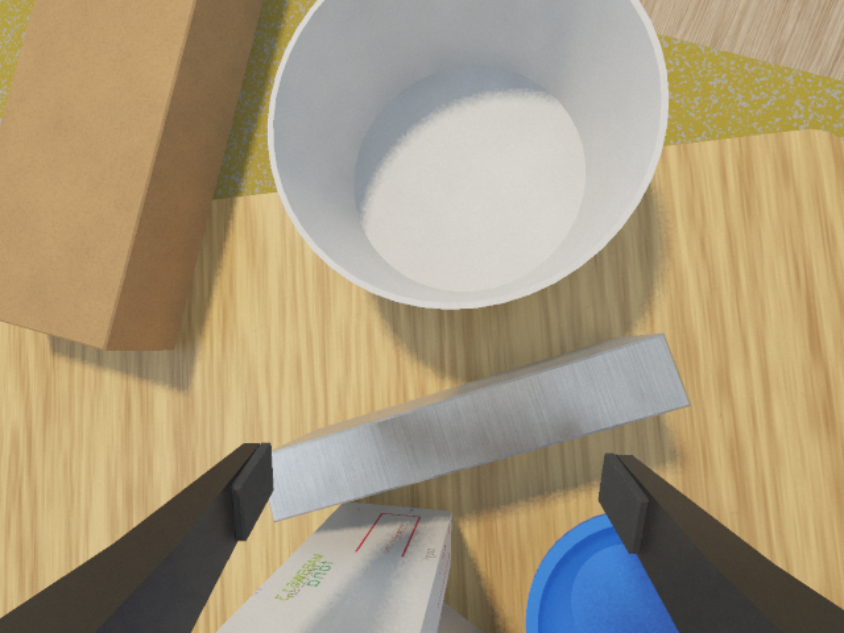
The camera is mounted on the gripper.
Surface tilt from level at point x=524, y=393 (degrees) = 0
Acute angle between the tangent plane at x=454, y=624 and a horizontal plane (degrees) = 90
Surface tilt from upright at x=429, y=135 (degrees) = 90
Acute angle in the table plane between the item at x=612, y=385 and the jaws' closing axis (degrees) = 19
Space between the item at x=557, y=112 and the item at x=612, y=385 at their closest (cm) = 2.4
